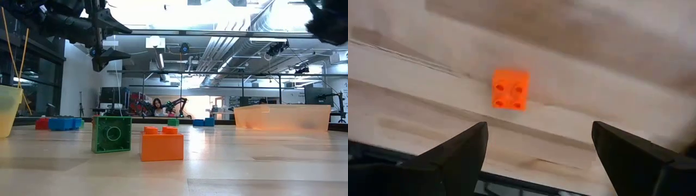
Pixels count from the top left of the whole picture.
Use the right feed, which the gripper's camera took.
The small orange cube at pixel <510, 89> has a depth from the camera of 14.7 cm.
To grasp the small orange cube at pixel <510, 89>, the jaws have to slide left.
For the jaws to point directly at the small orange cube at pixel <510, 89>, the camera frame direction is up.
